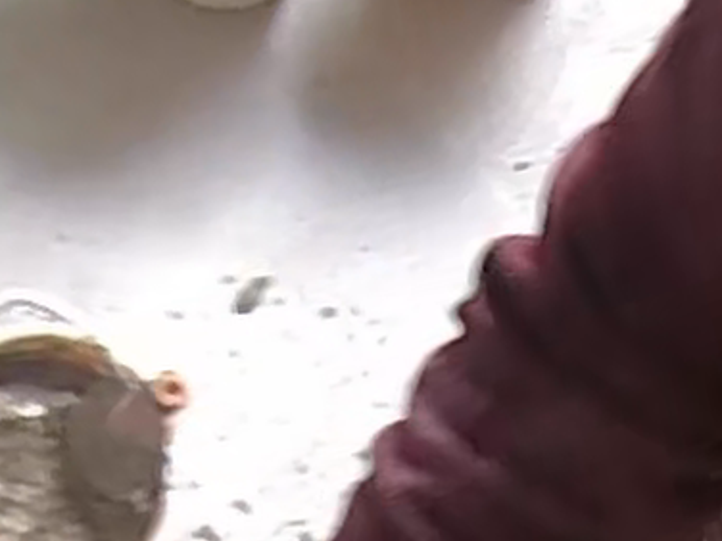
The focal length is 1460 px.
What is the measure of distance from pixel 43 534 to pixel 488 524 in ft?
3.007

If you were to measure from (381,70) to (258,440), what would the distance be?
0.389 metres

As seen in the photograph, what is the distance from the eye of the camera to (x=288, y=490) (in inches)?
52.65

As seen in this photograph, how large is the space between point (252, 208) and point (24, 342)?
278 millimetres

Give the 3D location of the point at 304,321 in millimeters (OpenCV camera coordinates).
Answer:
(-52, 48, 1388)

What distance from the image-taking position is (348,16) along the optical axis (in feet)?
4.766

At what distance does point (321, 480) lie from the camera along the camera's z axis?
134.2 cm

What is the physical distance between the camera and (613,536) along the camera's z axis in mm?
348

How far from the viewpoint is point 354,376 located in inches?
53.69

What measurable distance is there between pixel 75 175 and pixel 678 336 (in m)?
1.154

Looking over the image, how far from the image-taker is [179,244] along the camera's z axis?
1409mm

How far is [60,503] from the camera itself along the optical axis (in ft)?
3.976

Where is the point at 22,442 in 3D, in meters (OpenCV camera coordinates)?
(-0.274, 0.140, 1.221)

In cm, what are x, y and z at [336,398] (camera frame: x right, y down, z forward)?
(-2.1, 11.9, 136.0)

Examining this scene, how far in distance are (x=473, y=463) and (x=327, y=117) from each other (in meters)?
1.110

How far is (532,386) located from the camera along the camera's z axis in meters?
0.345

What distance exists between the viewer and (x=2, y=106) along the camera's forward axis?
1.490 meters
